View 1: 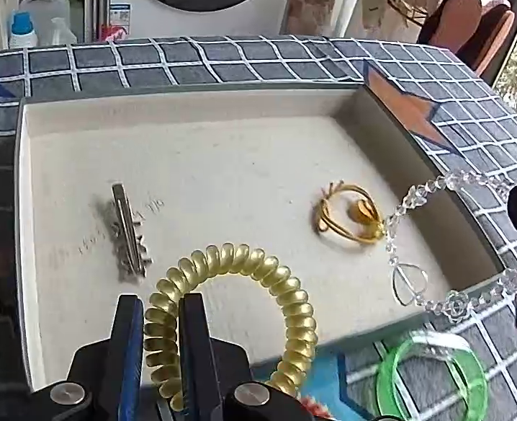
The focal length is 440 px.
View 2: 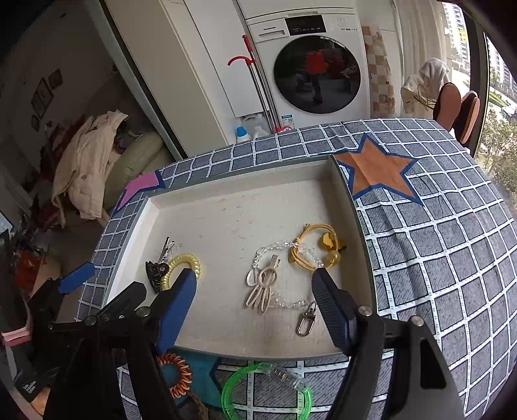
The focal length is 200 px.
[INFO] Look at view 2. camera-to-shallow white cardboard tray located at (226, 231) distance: 237 mm
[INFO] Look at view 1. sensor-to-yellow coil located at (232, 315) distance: 238 mm
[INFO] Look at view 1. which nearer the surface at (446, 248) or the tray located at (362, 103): The surface at (446, 248)
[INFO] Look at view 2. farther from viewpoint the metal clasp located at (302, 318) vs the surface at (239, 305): The surface at (239, 305)
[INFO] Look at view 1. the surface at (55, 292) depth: 218 mm
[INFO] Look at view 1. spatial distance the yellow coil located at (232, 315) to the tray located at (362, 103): 237 mm
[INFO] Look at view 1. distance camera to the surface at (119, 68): 374 mm
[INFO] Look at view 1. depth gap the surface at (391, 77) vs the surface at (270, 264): 350 mm
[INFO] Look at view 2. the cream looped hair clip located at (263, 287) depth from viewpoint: 176 mm
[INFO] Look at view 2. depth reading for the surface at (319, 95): 919 mm
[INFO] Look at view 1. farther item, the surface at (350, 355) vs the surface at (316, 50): The surface at (316, 50)
